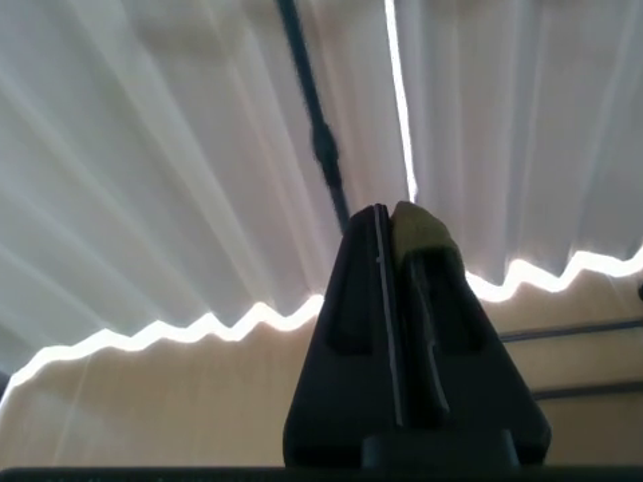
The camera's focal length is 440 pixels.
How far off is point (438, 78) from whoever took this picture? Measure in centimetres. 76.7
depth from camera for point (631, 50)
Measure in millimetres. 722
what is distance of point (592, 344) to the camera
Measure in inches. 43.6
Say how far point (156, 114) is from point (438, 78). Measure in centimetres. 51.4
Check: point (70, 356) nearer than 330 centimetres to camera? yes
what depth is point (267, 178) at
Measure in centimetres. 95.1
